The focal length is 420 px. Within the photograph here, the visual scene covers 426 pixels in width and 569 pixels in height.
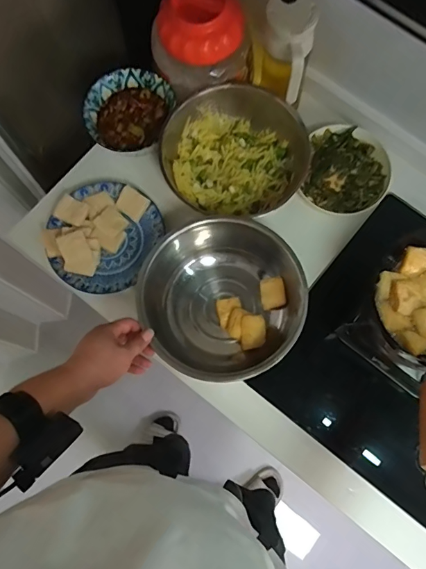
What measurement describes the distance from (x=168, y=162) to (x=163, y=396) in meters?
1.163

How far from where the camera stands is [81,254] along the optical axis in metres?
0.723

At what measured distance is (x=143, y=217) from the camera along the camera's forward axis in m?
0.772

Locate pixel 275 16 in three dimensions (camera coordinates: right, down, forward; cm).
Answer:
(9.7, -40.5, 68.5)

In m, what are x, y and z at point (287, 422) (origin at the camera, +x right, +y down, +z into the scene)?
(0.147, 0.274, 0.793)

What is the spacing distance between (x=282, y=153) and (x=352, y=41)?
0.254m

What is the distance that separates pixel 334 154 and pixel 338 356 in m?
0.380

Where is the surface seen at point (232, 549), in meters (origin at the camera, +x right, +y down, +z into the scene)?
(0.018, 0.249, 0.365)

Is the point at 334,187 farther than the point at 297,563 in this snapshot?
No

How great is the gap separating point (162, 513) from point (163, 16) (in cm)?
74.7

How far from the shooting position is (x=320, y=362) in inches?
31.62

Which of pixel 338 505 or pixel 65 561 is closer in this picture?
pixel 65 561

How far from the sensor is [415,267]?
0.630 meters

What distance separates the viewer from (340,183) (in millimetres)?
795

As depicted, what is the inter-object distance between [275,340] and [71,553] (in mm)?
462

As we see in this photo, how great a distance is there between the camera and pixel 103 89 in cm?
80.5

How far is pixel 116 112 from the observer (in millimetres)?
810

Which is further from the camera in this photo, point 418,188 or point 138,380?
point 138,380

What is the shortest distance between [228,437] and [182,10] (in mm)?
1390

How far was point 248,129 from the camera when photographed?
822 mm

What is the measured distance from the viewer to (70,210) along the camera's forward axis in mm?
765

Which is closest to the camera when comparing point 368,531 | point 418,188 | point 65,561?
point 65,561

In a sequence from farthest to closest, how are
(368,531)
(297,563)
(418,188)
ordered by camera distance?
(297,563), (418,188), (368,531)
